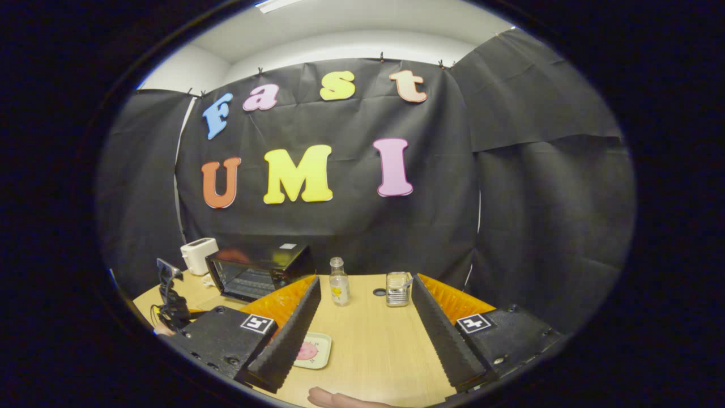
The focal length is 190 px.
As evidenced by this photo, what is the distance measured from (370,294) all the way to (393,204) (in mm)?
468

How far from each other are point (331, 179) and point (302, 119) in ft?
1.32

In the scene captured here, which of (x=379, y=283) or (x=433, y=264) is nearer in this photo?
(x=379, y=283)

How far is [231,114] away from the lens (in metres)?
0.72

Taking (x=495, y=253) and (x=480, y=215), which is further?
(x=480, y=215)

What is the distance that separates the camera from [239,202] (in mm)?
779

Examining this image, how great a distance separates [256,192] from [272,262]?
49.4 cm

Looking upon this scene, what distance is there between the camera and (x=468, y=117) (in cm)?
77.6

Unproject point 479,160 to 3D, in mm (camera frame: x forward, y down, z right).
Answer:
(773, -281, 597)

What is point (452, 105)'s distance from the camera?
796mm

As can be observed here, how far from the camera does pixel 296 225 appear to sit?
0.83m

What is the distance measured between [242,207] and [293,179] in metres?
0.32

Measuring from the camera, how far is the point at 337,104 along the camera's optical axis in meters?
0.80

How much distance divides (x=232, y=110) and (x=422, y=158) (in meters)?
1.15

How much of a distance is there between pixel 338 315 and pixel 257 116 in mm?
1116

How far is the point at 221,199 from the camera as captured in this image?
757 millimetres

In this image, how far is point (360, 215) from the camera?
848mm

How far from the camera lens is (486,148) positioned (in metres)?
0.70

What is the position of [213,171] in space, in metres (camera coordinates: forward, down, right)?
(0.728, -0.226, -0.835)

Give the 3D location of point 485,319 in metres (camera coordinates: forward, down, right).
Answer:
(0.061, 0.066, 0.063)

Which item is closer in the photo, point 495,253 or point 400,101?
point 495,253
